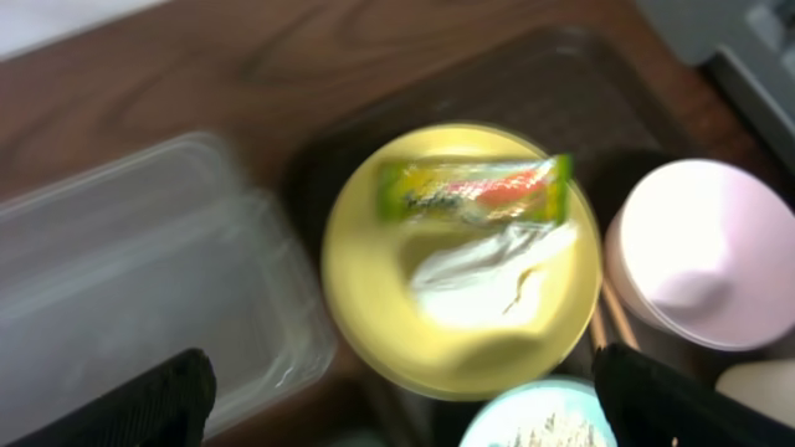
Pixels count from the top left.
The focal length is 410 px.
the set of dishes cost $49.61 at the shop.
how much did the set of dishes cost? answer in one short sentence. the set of dishes cost $49.61.
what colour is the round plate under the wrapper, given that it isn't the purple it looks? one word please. yellow
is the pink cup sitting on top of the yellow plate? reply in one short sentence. no, the pink cup is beside the plate.
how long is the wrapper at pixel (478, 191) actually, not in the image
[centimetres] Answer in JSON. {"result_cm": 13.3}
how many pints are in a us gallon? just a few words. 8 pints
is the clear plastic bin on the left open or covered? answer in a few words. open, no lid on it
